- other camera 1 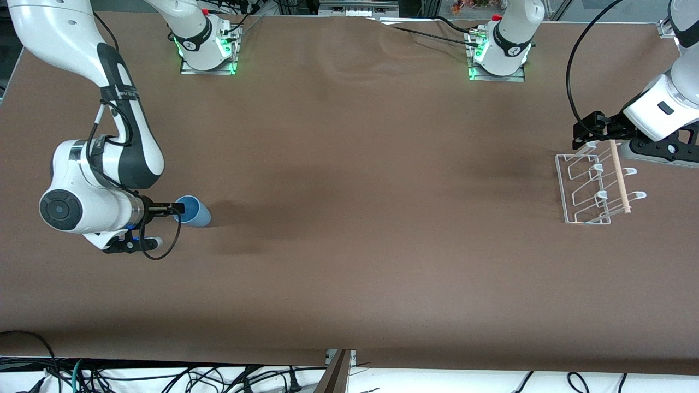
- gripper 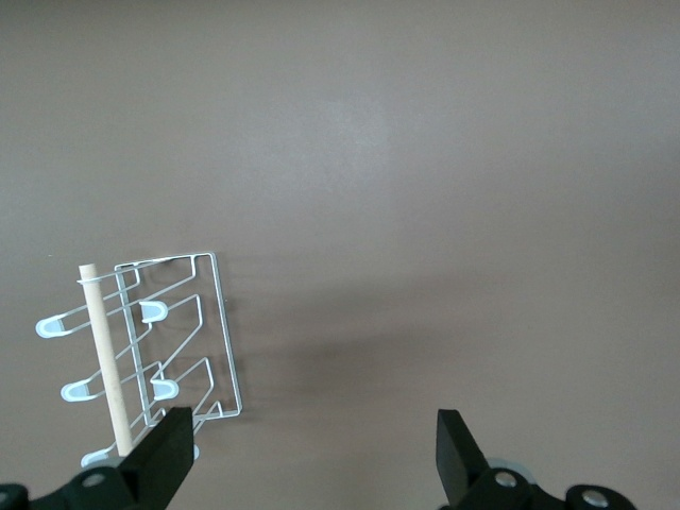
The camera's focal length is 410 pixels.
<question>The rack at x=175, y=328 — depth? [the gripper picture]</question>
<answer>~21.8 inches.</answer>
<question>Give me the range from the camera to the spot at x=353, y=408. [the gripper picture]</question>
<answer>~22.4 inches.</answer>
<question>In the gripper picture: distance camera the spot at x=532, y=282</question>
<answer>~21.4 inches.</answer>
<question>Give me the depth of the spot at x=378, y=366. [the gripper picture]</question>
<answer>~22.1 inches.</answer>
